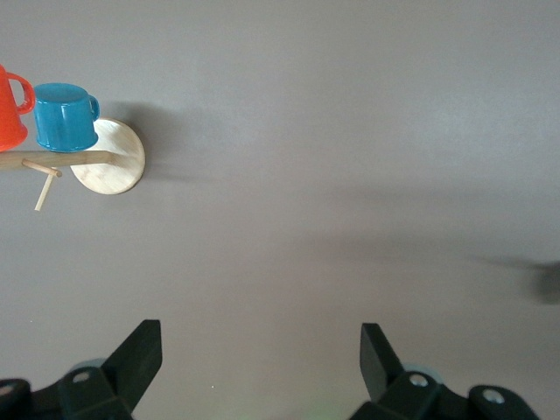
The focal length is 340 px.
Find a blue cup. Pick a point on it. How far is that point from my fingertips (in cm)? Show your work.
Where the fingertips would meet: at (261, 341), depth ≈ 16.4 cm
Blue cup: at (66, 111), depth ≈ 43.0 cm
Forward = object depth - fingertip depth = 43.0 - 16.4 = 26.6 cm
Right of the fingertips ≈ -26.6 cm
Down from the fingertips ≈ -19.3 cm
Straight-line distance = sqrt(forward^2 + right^2 + down^2) = sqrt(26.6^2 + (-26.6)^2 + (-19.3)^2) = 42.3 cm
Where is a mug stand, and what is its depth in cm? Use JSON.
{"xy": [109, 168], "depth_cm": 58.7}
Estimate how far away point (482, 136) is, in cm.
57.8
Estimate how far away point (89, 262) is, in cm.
63.3
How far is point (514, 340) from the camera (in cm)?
64.9
